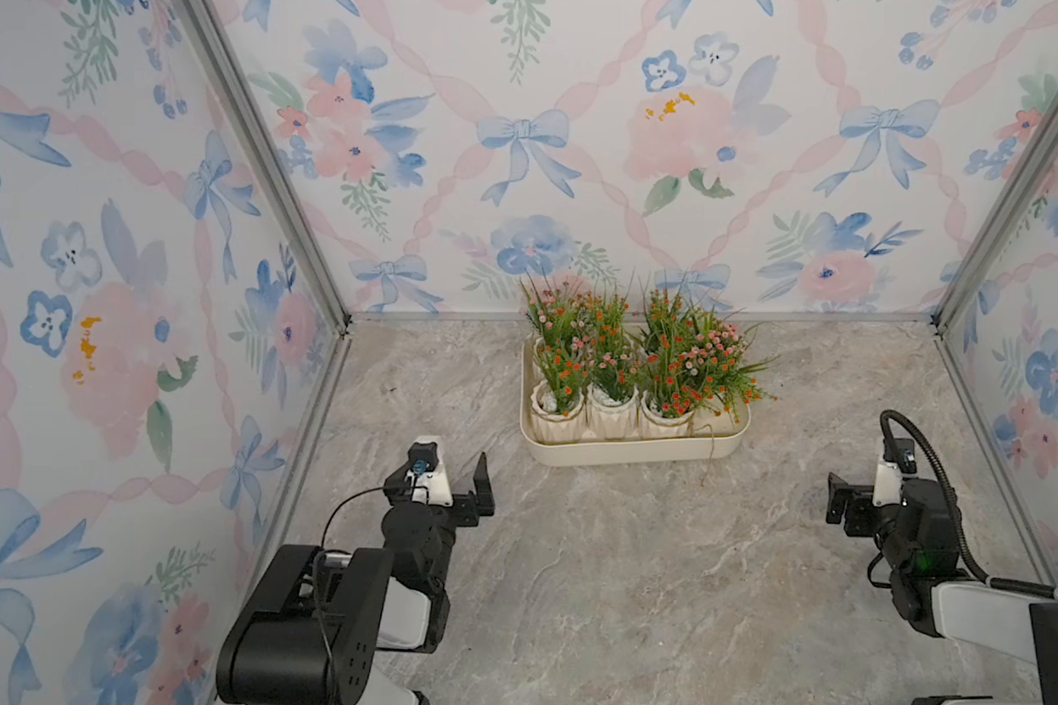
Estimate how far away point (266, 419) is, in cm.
99.2
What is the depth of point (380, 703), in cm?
58.5
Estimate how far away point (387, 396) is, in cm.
111.8
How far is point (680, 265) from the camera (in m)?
1.183
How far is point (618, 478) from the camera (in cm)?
101.3
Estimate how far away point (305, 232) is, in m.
1.092
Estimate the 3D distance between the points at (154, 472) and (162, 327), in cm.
17.4
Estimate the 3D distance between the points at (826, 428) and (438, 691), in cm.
72.2
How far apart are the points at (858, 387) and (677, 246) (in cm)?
41.2
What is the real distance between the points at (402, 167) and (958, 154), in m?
0.891
